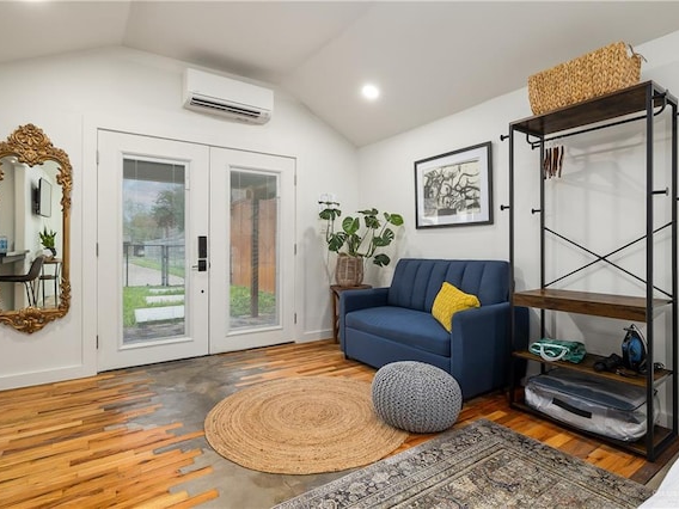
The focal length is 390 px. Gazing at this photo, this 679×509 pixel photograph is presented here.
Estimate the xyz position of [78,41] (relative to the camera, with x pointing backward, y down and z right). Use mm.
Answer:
(-3131, -1740, -2130)

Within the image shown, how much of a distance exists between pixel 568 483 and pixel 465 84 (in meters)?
3.04

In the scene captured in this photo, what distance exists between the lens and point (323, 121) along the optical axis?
4.73 m

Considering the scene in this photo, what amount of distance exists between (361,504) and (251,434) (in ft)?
2.94

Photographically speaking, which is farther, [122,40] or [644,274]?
[122,40]

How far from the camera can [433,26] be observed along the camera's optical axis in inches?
118

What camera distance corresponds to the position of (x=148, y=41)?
3465 millimetres

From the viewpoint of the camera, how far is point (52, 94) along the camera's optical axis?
10.5 feet

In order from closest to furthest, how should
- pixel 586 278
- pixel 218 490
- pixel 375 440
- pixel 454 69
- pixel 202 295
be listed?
pixel 218 490 → pixel 375 440 → pixel 586 278 → pixel 454 69 → pixel 202 295

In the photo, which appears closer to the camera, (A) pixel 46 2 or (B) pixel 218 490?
(B) pixel 218 490

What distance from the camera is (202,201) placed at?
392 centimetres

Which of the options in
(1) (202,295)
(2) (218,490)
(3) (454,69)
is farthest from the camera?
(1) (202,295)

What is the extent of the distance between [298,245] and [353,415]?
236cm

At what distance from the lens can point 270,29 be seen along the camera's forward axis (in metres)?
3.35

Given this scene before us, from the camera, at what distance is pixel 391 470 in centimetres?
192

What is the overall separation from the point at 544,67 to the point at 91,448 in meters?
3.96

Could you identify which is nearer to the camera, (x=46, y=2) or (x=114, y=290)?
(x=46, y=2)

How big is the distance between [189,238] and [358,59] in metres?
2.38

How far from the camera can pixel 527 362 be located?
3.13 metres

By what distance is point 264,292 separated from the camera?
14.3 ft

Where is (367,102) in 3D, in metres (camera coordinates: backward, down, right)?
(-4.11, -1.63, 0.30)

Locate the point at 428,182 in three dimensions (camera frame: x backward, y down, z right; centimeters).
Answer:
(-409, -77, 94)

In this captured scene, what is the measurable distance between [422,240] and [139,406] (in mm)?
3024
